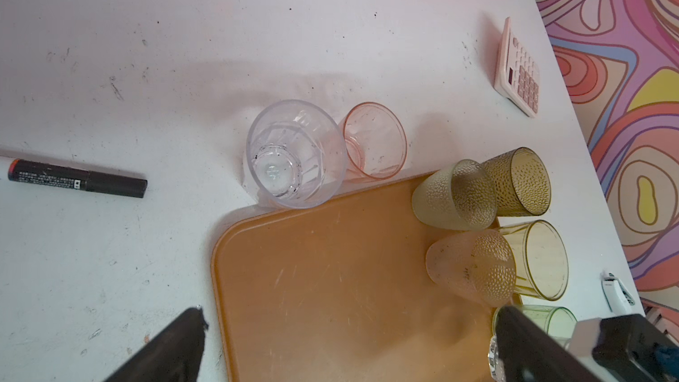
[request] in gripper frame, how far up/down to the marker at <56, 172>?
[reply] 2.3 centimetres down
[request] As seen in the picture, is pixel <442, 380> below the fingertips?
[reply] yes
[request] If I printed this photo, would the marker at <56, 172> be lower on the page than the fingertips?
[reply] no
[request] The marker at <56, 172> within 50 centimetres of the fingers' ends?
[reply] yes
